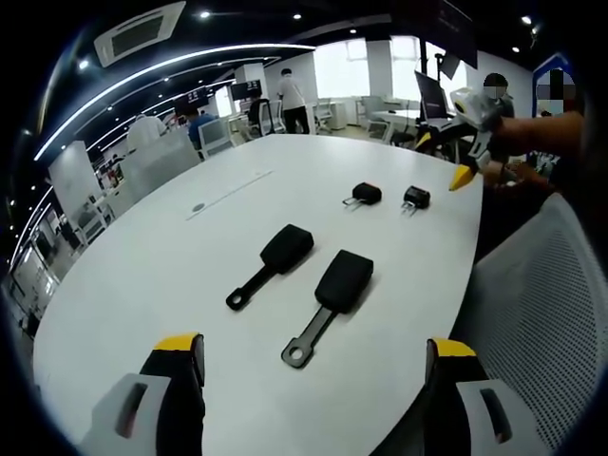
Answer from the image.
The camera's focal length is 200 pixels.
Question: Does pixel (305, 382) appear deeper in the image than pixel (207, 341)? (Y/N)
Answer: N

Question: Distance from pixel (257, 322) to pixel (285, 198)? Use a full sentence.
Answer: The 3D distance between pixel (285, 198) and pixel (257, 322) comes to 28.6 cm.

Question: Pixel (257, 322) is less than 10 cm from camera, true? (Y/N)
Answer: N

